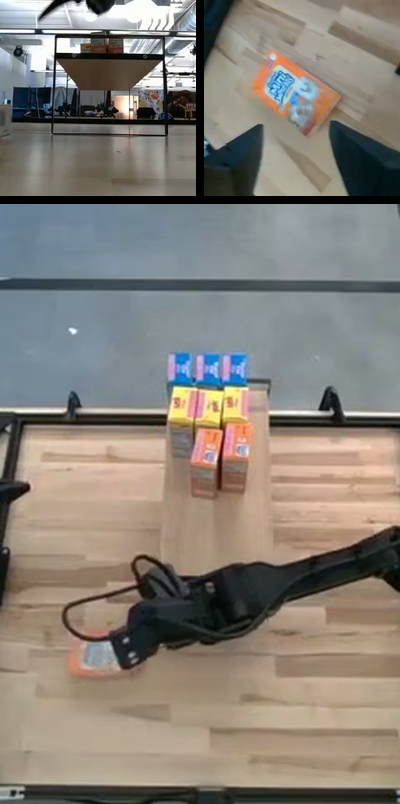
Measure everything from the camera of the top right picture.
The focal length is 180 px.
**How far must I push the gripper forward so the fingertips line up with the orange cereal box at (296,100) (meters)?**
0.180 meters

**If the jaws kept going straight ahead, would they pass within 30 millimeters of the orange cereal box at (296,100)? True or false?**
false

